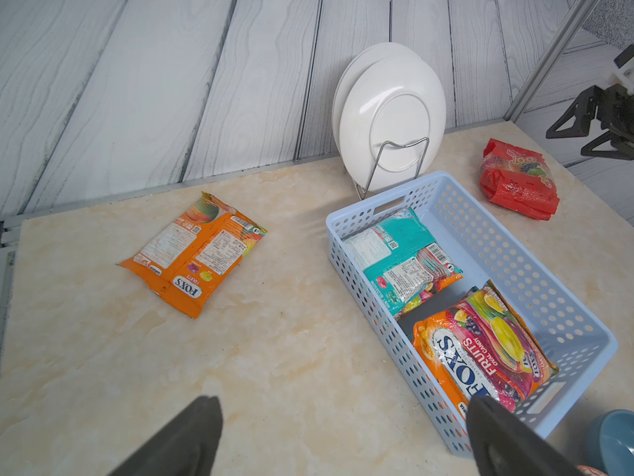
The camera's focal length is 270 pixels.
In this photo, of the point at [368, 373] and the point at [312, 23], the more distant one is the point at [312, 23].
The depth of the point at [280, 196] exceeds that of the point at [148, 383] by 18 cm.
As the crow flies, the point at [148, 383] to the point at [234, 96] is 40 cm.
The straight-line distance between the point at [425, 409] and the point at [312, 23] is 53 cm.
